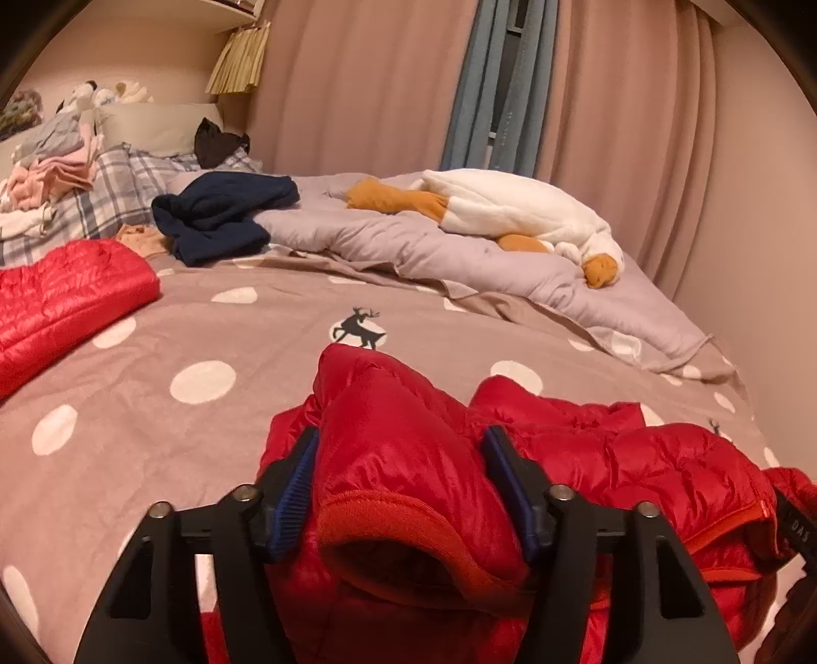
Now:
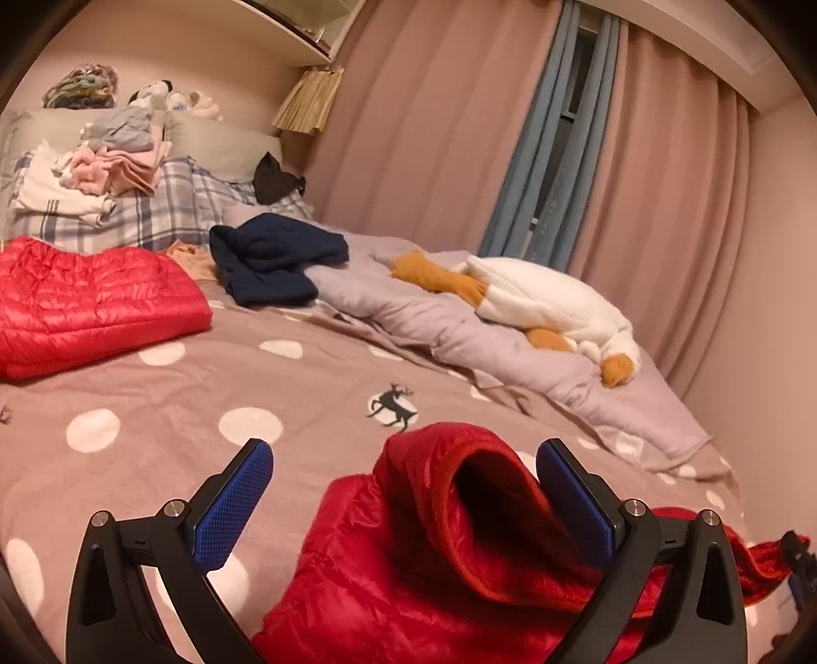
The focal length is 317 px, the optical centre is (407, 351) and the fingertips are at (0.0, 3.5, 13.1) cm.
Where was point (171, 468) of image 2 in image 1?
[127, 447]
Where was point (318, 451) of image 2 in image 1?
[276, 392]
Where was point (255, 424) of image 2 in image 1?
[207, 378]
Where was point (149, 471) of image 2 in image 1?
[107, 456]
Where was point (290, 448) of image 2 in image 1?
[245, 396]
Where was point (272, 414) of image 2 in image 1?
[226, 364]
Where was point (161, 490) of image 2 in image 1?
[118, 474]
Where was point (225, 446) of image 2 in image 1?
[176, 409]
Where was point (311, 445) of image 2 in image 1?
[268, 388]
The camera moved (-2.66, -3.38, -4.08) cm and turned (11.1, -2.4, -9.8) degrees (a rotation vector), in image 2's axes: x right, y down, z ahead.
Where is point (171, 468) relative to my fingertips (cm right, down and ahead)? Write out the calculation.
In image 1: (127, 447)
Lens distortion: too large to triangulate
Depth ~ 21.1 cm
Right of the camera ~ -21.2 cm
Down from the camera ~ 10.5 cm
Offset = (right, down, depth) - fingertips = (-21.2, 10.5, 21.1) - (0.0, 3.5, 13.1) = (-21.2, 7.0, 8.0) cm
Would the fingertips close on that exact spot? no
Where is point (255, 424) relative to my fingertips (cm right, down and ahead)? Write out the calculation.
In image 1: (207, 378)
Lens distortion: too large to triangulate
Depth ~ 30.7 cm
Right of the camera ~ -16.5 cm
Down from the camera ~ 7.9 cm
Offset = (right, down, depth) - fingertips = (-16.5, 7.9, 30.7) - (0.0, 3.5, 13.1) = (-16.5, 4.4, 17.6) cm
Would the fingertips close on that exact spot? no
